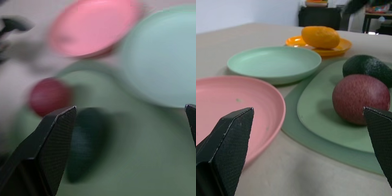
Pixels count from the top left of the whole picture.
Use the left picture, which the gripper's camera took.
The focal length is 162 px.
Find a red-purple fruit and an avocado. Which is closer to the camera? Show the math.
Red-purple fruit: at (48, 96), depth ~ 21.6 cm
Avocado: at (86, 139), depth ~ 17.1 cm
Compare the depths: 17.1 < 21.6
Closer to the camera: avocado
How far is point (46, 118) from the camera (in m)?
0.073
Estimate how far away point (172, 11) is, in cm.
27.2
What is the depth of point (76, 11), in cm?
38.0
